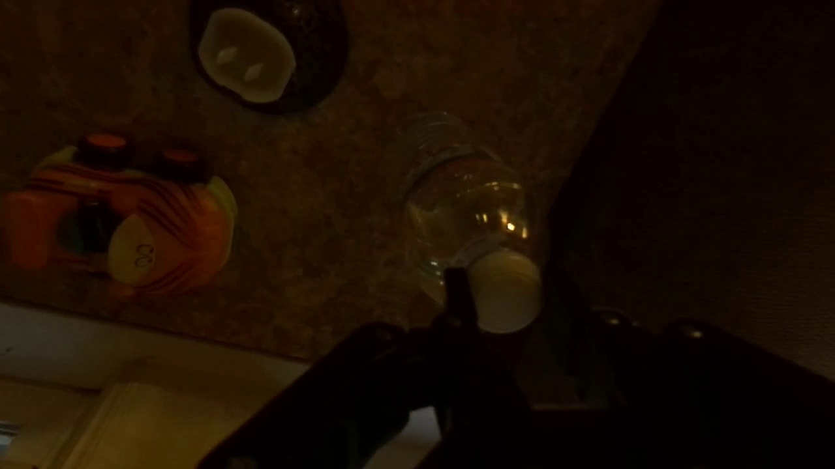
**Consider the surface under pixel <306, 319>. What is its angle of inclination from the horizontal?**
0°

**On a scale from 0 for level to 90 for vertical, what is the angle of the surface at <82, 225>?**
18°

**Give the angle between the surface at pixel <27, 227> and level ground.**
21°

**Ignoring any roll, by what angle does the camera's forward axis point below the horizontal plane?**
60°

